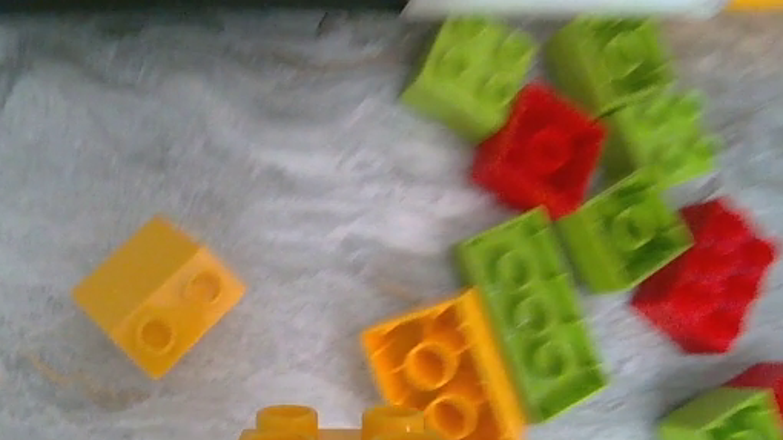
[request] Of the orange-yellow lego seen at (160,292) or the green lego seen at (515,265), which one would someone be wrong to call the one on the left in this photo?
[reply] the green lego
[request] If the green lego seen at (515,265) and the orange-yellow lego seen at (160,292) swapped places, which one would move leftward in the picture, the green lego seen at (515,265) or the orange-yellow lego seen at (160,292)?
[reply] the green lego
